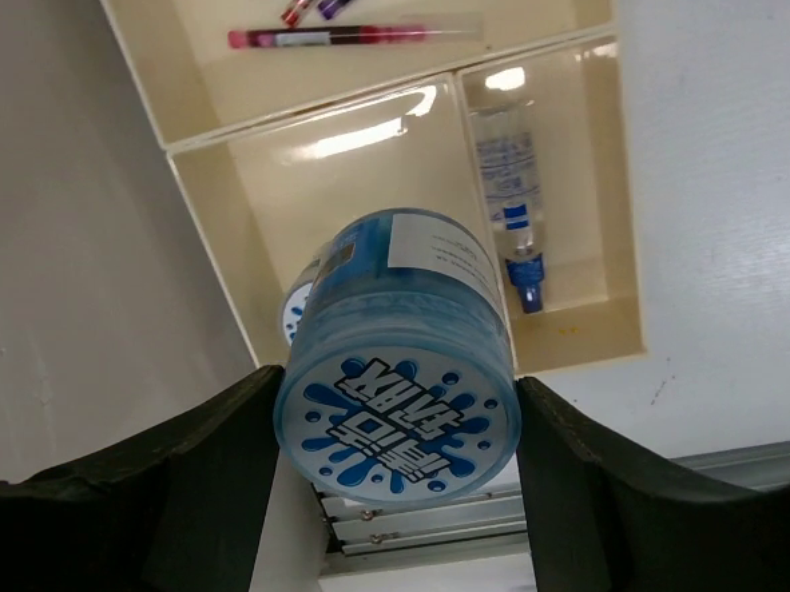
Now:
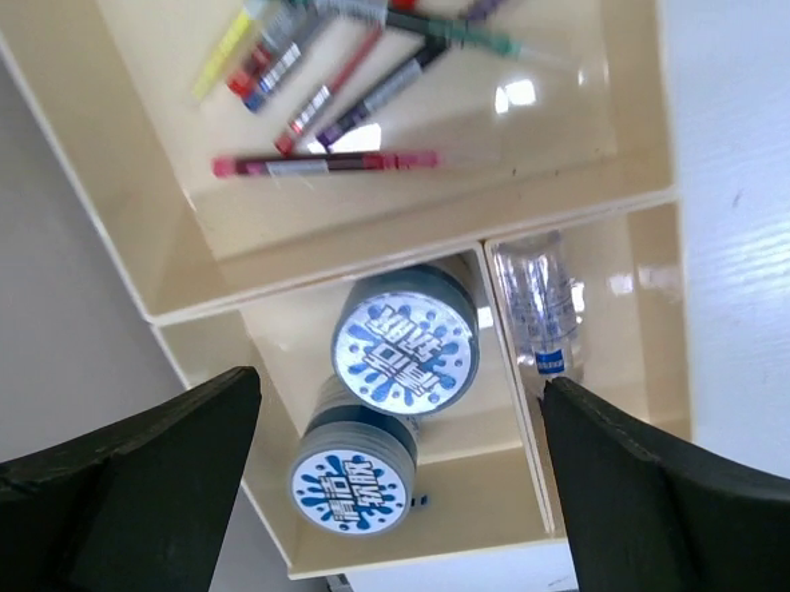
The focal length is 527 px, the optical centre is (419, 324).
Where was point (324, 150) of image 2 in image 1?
[325, 22]
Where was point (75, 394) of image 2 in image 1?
[93, 231]
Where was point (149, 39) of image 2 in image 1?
out of view
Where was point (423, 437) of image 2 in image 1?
hidden
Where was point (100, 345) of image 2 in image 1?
[117, 199]
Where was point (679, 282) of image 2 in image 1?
[622, 115]
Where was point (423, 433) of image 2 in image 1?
hidden
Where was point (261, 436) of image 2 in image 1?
[256, 292]
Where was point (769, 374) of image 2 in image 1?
[717, 254]
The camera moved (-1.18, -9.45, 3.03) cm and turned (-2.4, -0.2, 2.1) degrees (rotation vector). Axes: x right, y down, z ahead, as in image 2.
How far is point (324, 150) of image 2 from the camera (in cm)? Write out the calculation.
In image 1: (325, 22)
Lens distortion: small
With the camera's turn undone = (325, 22) rotated by (2.4, 0.2, -2.1) degrees = (313, -4)
Parallax in y = -4 − 150 = -154 px
Pixels from centre = -4 − 324 = -328 px
Depth = (focal length × move down − pixels from centre × move ahead) / parallax = (527 × (-9.45) − (-328) × 3.03) / (-154) = (-4980.15 − (-993.84)) / (-154) = -3986.31 / (-154) = 25.9 cm
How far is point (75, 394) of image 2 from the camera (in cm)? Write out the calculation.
In image 1: (93, 231)
Lens distortion: small
With the camera's turn undone = (93, 231) rotated by (2.4, 0.2, -2.1) degrees = (89, 220)
Parallax in y = 220 − 394 = -174 px
Pixels from centre = 220 − 324 = -104 px
Depth = (focal length × move down − pixels from centre × move ahead) / parallax = (527 × (-9.45) − (-104) × 3.03) / (-174) = (-4980.15 − (-315.12)) / (-174) = -4665.03 / (-174) = 26.8 cm
